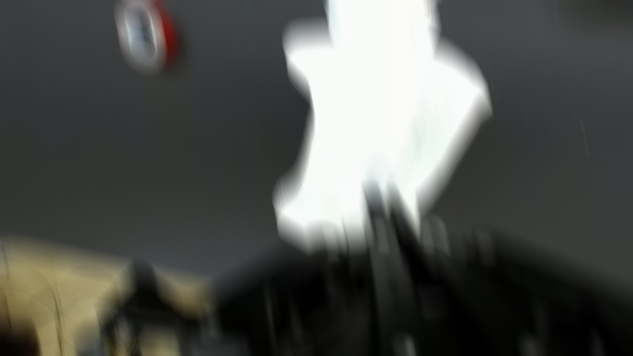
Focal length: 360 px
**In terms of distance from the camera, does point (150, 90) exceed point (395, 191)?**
yes

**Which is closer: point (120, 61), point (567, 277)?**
point (567, 277)

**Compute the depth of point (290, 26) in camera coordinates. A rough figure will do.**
37 cm

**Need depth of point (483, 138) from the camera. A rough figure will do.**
39 cm

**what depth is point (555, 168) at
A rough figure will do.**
39 cm

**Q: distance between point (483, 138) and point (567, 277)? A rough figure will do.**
31 cm

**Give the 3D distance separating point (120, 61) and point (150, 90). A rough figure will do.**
4 cm

